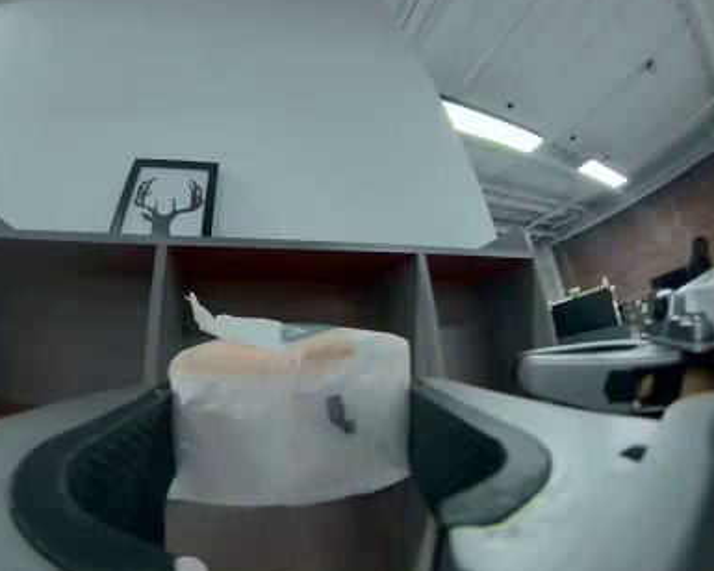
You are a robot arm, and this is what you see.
Input: Compute the depth of the point at 171,240 in camera coordinates.
Output: 240 mm
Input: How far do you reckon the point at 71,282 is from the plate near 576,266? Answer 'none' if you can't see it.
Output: none
Input: Checking: how far is the point at 490,13 from the point at 167,78?
Output: 1970 mm
